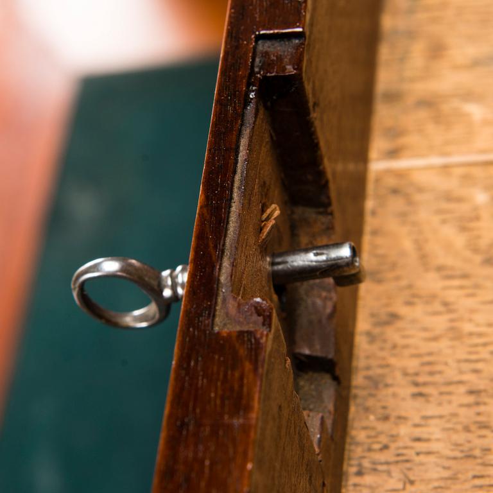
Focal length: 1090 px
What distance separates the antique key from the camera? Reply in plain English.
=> I'd say 196 mm.
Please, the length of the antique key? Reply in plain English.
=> close to 52 mm
